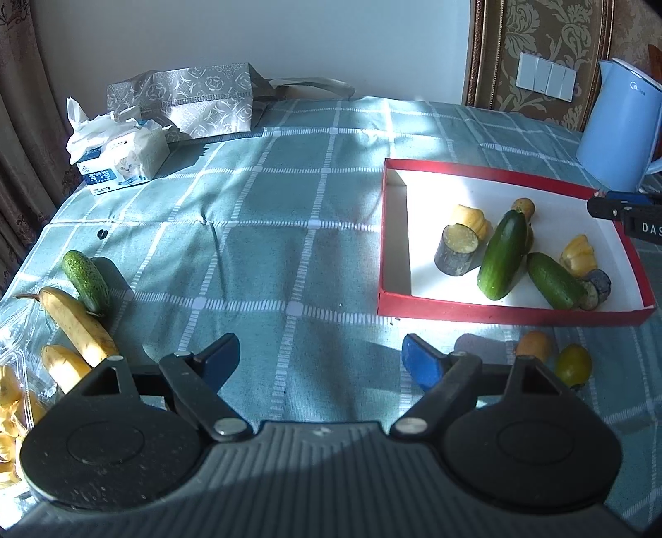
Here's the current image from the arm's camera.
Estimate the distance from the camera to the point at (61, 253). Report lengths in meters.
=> The depth of the point at (61, 253) is 0.317 meters.
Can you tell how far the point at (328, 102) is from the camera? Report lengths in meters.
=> The point at (328, 102) appears at a camera distance of 0.536 meters.
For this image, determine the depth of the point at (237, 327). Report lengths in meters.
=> The distance between the camera and the point at (237, 327) comes out to 0.238 meters.
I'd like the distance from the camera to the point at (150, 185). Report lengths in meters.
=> The distance from the camera to the point at (150, 185) is 0.398 meters.
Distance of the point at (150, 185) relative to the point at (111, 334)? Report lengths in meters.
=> Going straight from the point at (111, 334) to the point at (150, 185) covers 0.247 meters.
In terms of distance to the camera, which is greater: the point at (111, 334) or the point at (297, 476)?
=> In terms of distance to the camera, between the point at (111, 334) and the point at (297, 476) the larger belongs to the point at (111, 334).
